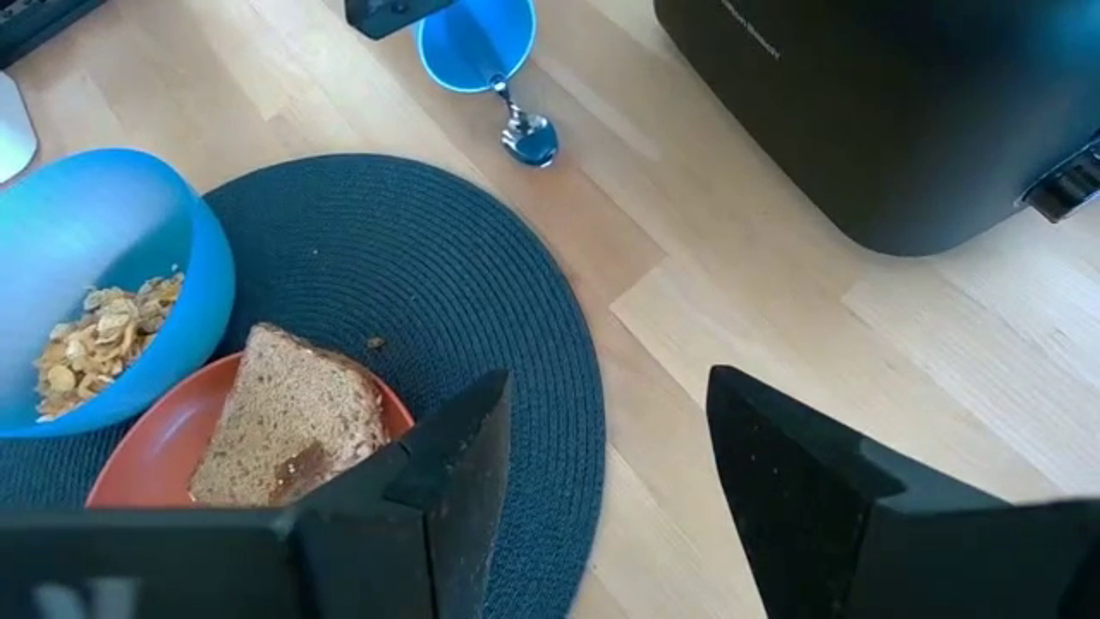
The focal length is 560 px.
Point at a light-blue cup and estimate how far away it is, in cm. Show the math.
Pixel: (475, 40)
Endpoints: (418, 46), (531, 46)
Span in the image = 531 - 418 = 113 px
Real span ~ 7.5 cm
Distance = focal length * real span / span in the image = 560 * 7.5 / 113 = 37.2 cm
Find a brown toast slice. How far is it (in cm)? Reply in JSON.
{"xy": [299, 430], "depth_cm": 28.8}
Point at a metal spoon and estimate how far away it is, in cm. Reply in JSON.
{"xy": [528, 136], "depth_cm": 35.0}
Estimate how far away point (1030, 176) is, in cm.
22.5
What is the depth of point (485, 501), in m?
0.082
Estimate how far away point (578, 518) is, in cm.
27.6
